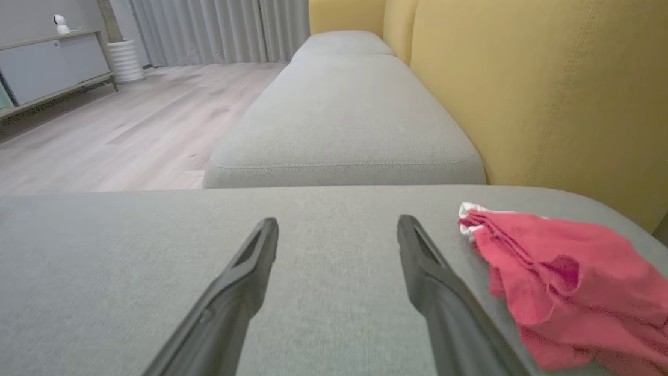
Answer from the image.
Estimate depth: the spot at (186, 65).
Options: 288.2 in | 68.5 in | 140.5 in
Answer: 140.5 in
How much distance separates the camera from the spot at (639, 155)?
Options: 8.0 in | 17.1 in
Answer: 17.1 in
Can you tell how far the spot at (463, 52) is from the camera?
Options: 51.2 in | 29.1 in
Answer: 29.1 in
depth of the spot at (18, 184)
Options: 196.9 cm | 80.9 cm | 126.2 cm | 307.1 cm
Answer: 126.2 cm
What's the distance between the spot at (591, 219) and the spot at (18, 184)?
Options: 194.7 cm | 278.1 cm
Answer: 194.7 cm
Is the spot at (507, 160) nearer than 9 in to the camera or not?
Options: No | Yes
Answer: No
